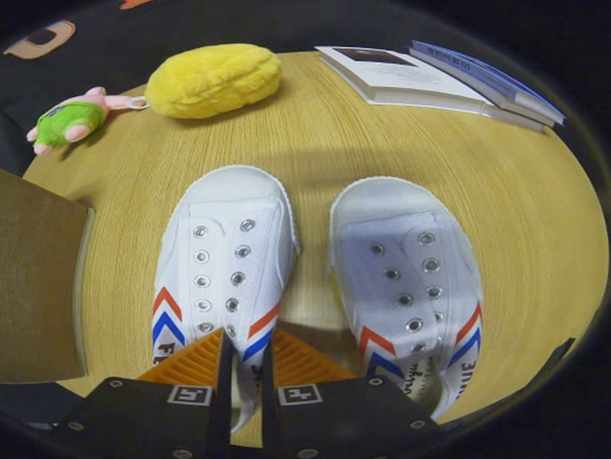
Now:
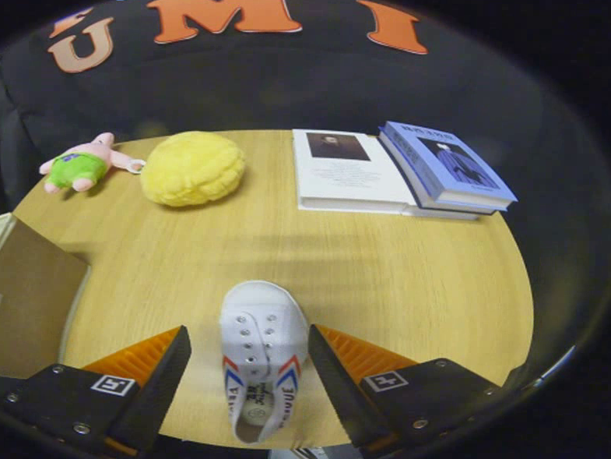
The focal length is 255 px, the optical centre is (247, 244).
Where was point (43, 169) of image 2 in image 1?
[30, 136]
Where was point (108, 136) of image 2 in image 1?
[99, 89]
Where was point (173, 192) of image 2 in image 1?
[196, 92]
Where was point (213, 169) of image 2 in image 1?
[245, 61]
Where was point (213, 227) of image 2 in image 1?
[263, 133]
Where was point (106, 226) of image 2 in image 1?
[115, 168]
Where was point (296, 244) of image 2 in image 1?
[386, 141]
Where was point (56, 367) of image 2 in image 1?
on the gripper
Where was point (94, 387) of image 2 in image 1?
on the gripper
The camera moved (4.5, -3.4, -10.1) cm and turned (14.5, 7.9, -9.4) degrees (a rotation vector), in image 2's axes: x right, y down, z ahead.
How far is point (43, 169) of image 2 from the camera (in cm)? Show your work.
Match in image 1: (30, 136)
Lens distortion: too large to triangulate
Depth by eye ≈ 39.0 cm
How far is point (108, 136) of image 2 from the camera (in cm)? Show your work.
Match in image 1: (99, 89)
Lens distortion: too large to triangulate
Depth by eye ≈ 52.7 cm
